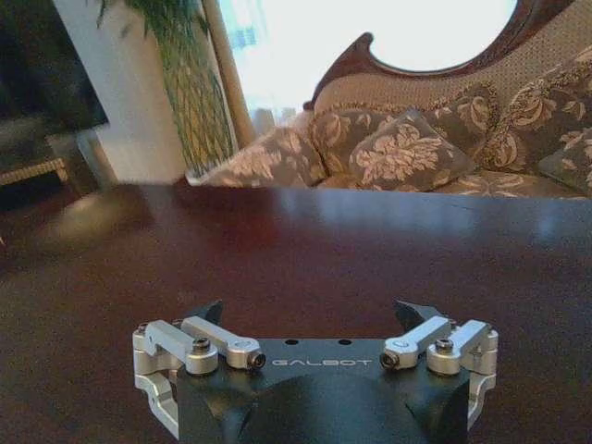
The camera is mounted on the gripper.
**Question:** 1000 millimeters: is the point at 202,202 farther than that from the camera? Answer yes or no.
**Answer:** no

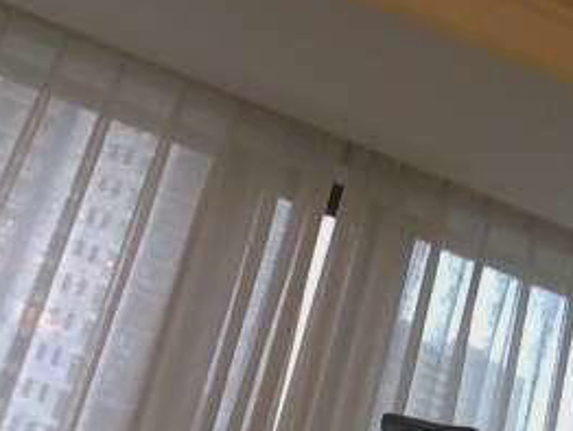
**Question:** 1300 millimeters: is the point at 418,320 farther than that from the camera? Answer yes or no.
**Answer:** yes

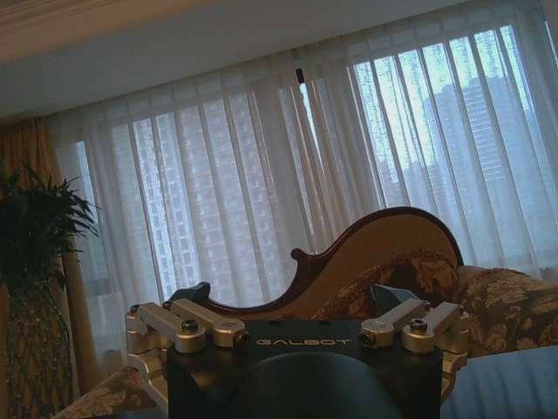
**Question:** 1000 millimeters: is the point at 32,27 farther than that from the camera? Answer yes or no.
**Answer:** yes

